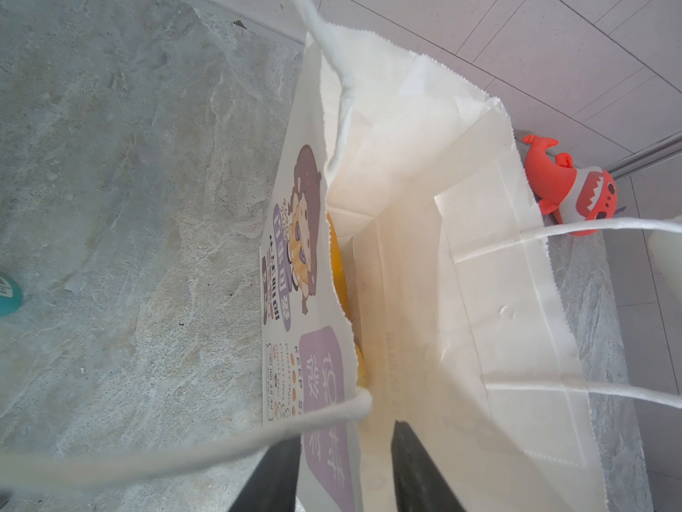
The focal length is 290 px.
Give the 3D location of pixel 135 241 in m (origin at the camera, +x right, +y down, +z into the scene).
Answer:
(-0.222, -0.014, 0.316)

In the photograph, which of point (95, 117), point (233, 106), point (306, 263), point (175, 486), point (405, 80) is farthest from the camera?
point (233, 106)

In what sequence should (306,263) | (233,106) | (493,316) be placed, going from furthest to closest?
1. (233,106)
2. (493,316)
3. (306,263)

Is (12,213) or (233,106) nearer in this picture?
(12,213)

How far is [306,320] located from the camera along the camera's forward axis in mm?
143

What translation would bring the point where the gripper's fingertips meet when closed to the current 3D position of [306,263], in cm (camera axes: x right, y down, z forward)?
(-1.8, -5.2, 4.4)

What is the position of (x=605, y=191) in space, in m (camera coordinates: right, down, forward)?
(0.541, -0.121, 0.575)

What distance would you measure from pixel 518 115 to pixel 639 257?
438 millimetres

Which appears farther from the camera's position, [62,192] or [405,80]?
[62,192]

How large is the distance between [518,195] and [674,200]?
81.5 cm

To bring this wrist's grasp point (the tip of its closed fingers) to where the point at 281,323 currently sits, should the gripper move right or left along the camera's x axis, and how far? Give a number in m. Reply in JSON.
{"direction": "left", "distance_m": 0.045}

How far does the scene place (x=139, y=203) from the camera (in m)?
0.327

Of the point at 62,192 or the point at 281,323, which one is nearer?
the point at 281,323

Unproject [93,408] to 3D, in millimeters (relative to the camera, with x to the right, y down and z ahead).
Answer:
(-231, 134, 266)

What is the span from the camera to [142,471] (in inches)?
10.29

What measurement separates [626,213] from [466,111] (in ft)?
2.768

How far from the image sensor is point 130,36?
1.224 ft

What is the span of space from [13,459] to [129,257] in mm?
181

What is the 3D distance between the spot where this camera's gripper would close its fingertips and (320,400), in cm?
3.1

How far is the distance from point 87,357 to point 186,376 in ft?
0.292

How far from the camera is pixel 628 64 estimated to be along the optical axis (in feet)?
1.691

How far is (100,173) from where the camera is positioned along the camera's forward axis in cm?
32.1

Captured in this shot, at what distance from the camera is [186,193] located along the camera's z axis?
34.8 cm

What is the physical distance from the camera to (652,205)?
2.216 feet

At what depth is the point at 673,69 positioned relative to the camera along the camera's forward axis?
0.515 m

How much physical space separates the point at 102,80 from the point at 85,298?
0.237 m

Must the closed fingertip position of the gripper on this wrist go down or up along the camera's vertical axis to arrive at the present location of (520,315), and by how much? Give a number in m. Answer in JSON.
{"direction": "up", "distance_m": 0.020}
